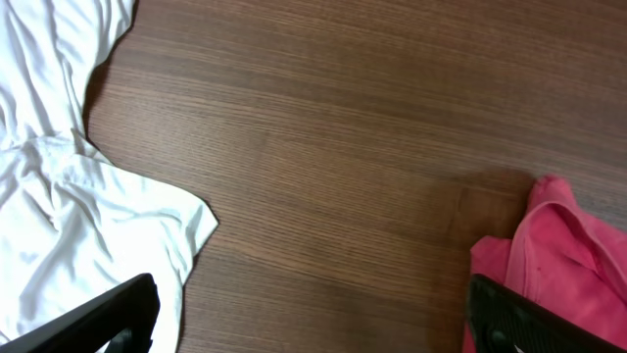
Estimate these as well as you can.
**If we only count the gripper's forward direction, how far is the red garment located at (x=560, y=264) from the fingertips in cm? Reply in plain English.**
About 9.9 centimeters, forward only.

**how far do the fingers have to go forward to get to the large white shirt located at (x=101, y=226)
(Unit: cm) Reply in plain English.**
12.4 centimeters along the approach axis.

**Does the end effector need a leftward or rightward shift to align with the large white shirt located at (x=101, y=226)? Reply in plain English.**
It's left for the large white shirt located at (x=101, y=226).

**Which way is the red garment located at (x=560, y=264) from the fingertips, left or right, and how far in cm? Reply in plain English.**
Around 17.2 centimeters right.

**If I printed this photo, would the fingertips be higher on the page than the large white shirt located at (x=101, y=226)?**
No.

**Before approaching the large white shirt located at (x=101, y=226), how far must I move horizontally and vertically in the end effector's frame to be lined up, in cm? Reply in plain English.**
Aligning the claw with the large white shirt located at (x=101, y=226) in the gripper's own frame takes 15.8 centimeters left and 6.4 centimeters down.

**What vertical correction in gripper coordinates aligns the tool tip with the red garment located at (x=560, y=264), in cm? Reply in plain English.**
The up/down offset of the red garment located at (x=560, y=264) from the tool axis, in the gripper's frame, is 7.8 centimeters down.

